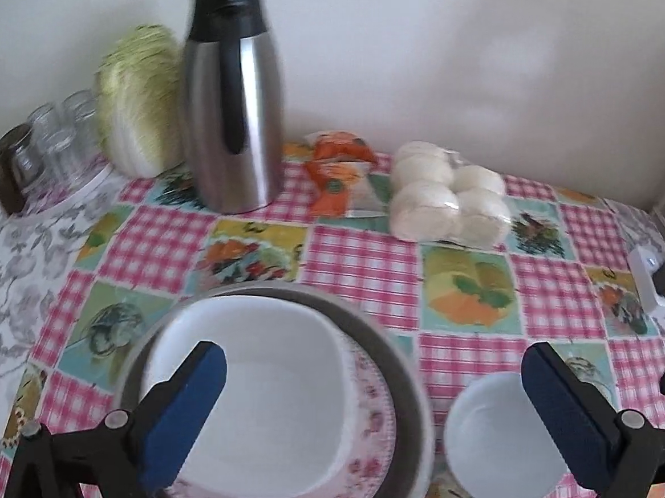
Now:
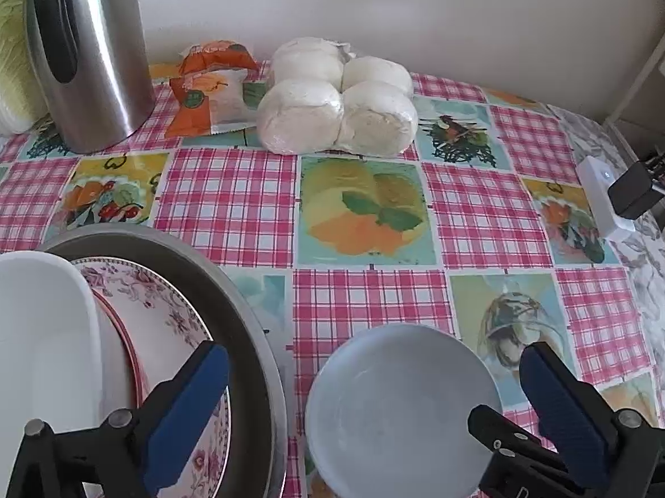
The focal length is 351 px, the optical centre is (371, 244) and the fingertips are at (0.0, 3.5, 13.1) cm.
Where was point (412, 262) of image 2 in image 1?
[504, 332]
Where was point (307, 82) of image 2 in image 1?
[433, 187]
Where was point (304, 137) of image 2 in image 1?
[425, 229]
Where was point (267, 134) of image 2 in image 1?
[397, 224]
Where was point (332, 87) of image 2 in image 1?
[450, 192]
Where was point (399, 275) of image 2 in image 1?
[495, 341]
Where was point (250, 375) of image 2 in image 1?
[403, 406]
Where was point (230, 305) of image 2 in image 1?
[392, 353]
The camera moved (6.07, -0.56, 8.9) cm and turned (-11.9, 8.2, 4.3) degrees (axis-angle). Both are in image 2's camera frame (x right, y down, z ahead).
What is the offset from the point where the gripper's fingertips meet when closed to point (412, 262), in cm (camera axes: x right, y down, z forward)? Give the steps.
In image 1: (504, 332)
Lens distortion: too large to triangulate
Depth by eye ≈ 28.8 cm
Right of the camera = (x - centre x) · depth / focal length = (412 - 371) · 28.8 / 351 = 3.4 cm
Down from the camera = (y - centre y) · depth / focal length = (262 - 244) · 28.8 / 351 = 1.5 cm
From the fingertips = (right, down, depth) - fingertips = (3.4, 1.5, 28.8) - (0.0, 3.5, 13.1) = (3.4, -2.0, 15.7) cm
Would closing now pinch that exact spot? no
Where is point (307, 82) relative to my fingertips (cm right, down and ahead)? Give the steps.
In image 1: (433, 187)
Lens distortion: too large to triangulate
Depth by eye ≈ 27.1 cm
Right of the camera ≈ -5.5 cm
Down from the camera ≈ -13.7 cm
From the fingertips = (right, down, depth) - fingertips = (-5.5, -13.7, 27.1) - (0.0, 3.5, 13.1) = (-5.5, -17.2, 14.0) cm
Would closing now pinch that exact spot? no
